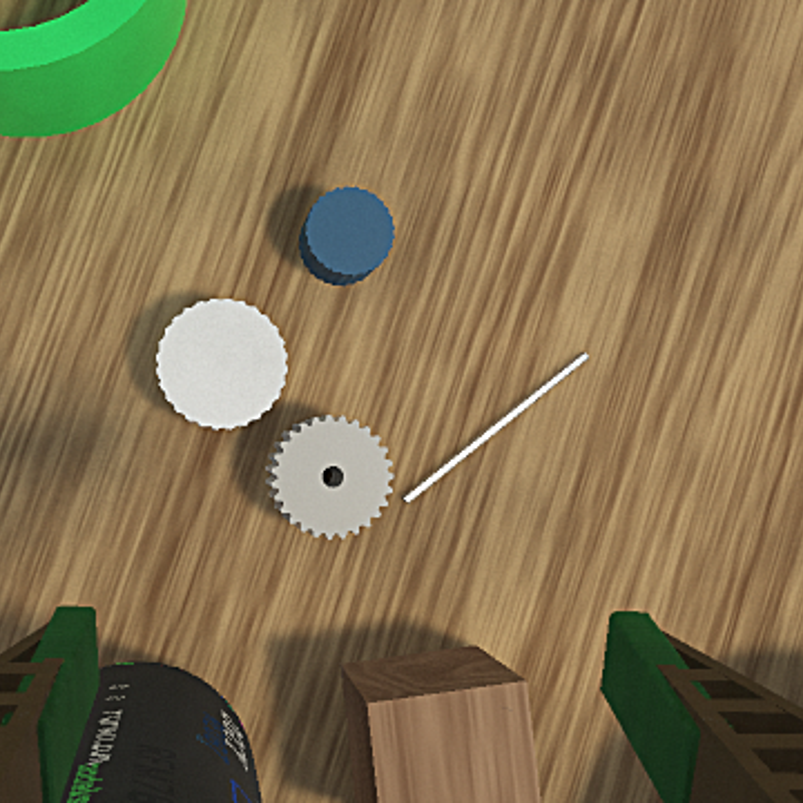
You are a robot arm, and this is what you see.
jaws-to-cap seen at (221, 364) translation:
Left 1.1 inches, then up 0.4 inches, then forward 5.0 inches
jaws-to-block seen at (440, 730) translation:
Right 1.1 inches, then down 2.8 inches, then forward 3.1 inches
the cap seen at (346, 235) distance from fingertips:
5.8 inches
